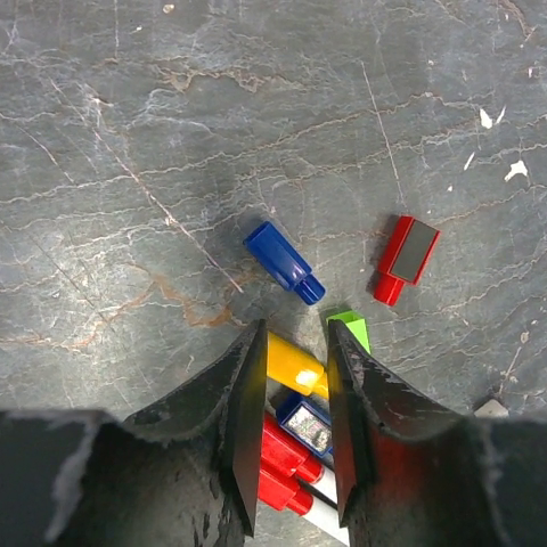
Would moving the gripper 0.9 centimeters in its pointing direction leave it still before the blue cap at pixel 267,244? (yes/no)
Yes.
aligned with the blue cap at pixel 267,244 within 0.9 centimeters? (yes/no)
No.
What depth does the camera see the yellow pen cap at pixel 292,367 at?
16.1 centimeters from the camera.
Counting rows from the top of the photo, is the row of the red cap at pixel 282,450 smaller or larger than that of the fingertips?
The row number is larger for the red cap at pixel 282,450.
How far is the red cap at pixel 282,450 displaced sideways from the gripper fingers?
For the red cap at pixel 282,450: 0.6 centimeters left.
